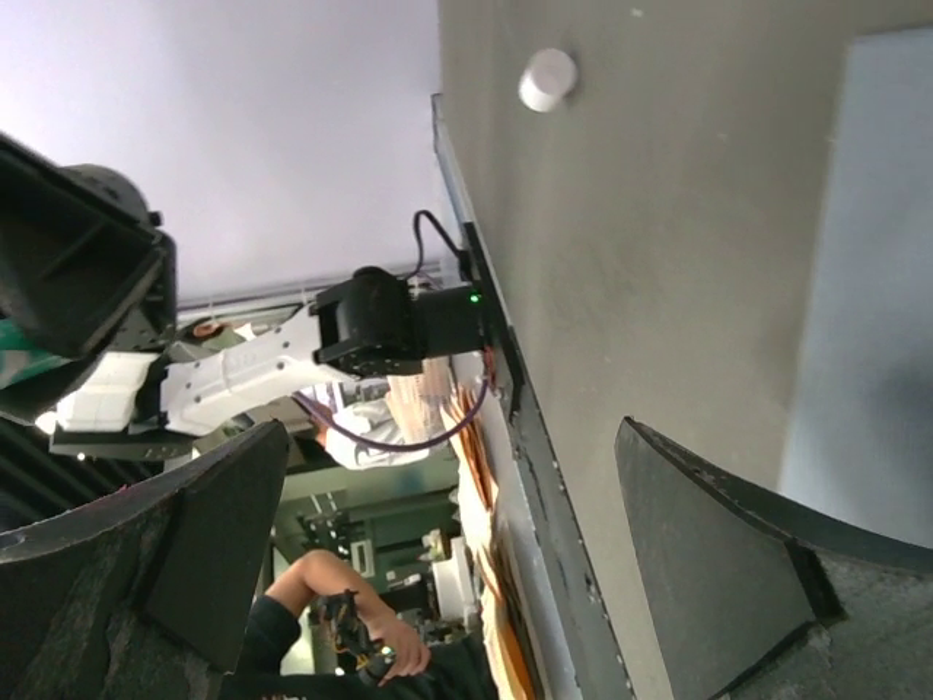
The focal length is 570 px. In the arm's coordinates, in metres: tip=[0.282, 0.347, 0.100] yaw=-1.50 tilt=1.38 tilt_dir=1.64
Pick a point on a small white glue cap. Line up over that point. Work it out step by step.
Small white glue cap: at (548, 79)
Going straight down, the gripper lands at: (751, 385)
Offset right in the picture ≈ -0.158 m
Offset up in the picture ≈ 0.016 m
Picture right, in the arm's axes = (cos(yaw), sin(yaw)) = (cos(-1.50), sin(-1.50)) = (0.071, -0.997)
Picture up, in the arm's axes = (-sin(yaw), cos(yaw)) = (0.997, 0.071)
Move = offset right · picture right + offset up · picture up = -0.158 · (0.071, -0.997) + 0.016 · (0.997, 0.071) = (0.005, 0.159) m
New position = tip + move = (0.282, 0.347) + (0.005, 0.159) = (0.287, 0.506) m
Length of the move = √(0.005² + 0.159²) = 0.159 m
Lined up before the move (within 0.02 m)? 0.159 ≥ 0.02, so no
